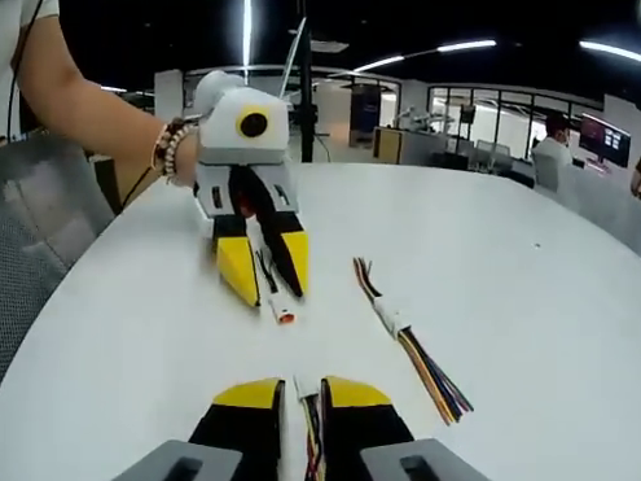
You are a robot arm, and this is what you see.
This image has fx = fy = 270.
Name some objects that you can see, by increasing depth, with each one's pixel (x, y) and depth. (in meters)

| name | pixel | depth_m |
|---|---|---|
| beaded bracelet | [178, 136] | 0.248 |
| beaded bracelet | [159, 149] | 0.248 |

